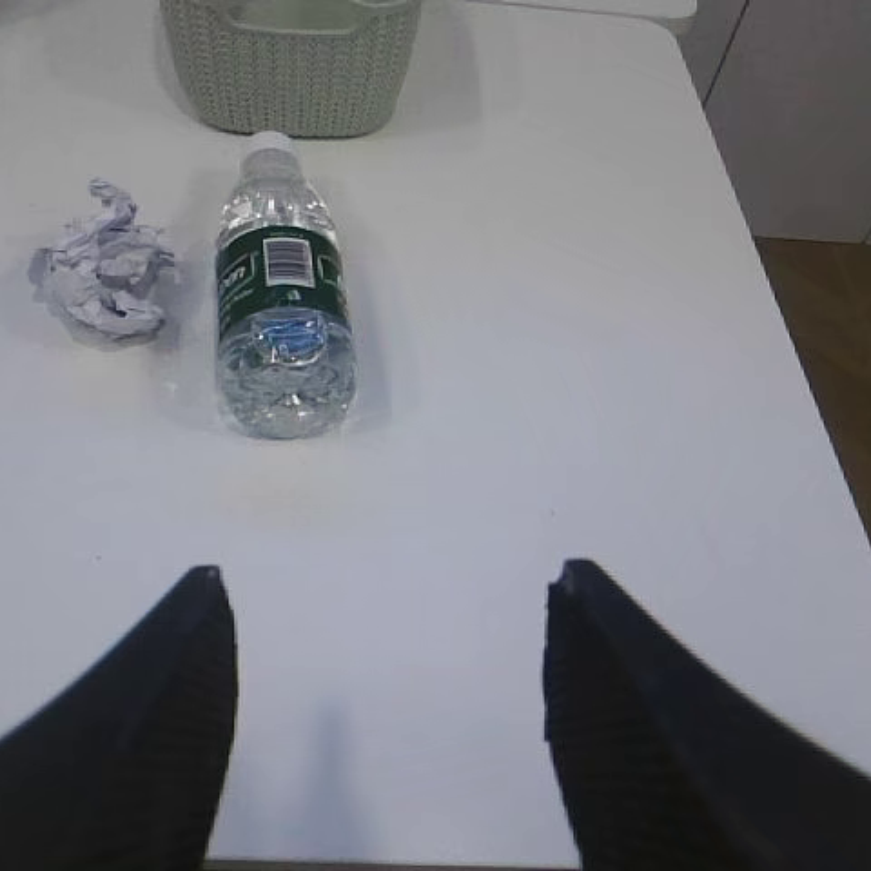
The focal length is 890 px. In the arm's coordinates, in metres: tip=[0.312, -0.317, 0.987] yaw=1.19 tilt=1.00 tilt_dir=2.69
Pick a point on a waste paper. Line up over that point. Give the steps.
Waste paper: at (102, 282)
Going straight down, the gripper lands at: (312, 829)
Offset right in the image ≈ -0.102 m
Offset up in the image ≈ 0.226 m
Image right, in the arm's axes = (cos(yaw), sin(yaw)) = (cos(1.19), sin(1.19)) = (0.372, 0.928)
Image up, in the arm's axes = (-sin(yaw), cos(yaw)) = (-0.928, 0.372)
Move = offset right · image right + offset up · image up = -0.102 · (0.372, 0.928) + 0.226 · (-0.928, 0.372) = (-0.248, -0.011) m
Goal = tip + move = (0.312, -0.317) + (-0.248, -0.011) = (0.064, -0.328) m
Distance to move = √((-0.248)² + (-0.011)²) = 0.248 m
Lined up before moving (within 0.02 m)? 0.248 ≥ 0.02, so no
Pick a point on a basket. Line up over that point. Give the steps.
Basket: at (293, 64)
Going straight down, the gripper lands at: (312, 829)
Offset right in the image ≈ -0.023 m
Offset up in the image ≈ 0.387 m
Image right, in the arm's axes = (cos(yaw), sin(yaw)) = (cos(1.19), sin(1.19)) = (0.372, 0.928)
Image up, in the arm's axes = (-sin(yaw), cos(yaw)) = (-0.928, 0.372)
Move = offset right · image right + offset up · image up = -0.023 · (0.372, 0.928) + 0.387 · (-0.928, 0.372) = (-0.368, 0.123) m
Goal = tip + move = (0.312, -0.317) + (-0.368, 0.123) = (-0.056, -0.194) m
Distance to move = √((-0.368)² + 0.123²) = 0.388 m
Lined up before moving (within 0.02 m)? 0.388 ≥ 0.02, so no
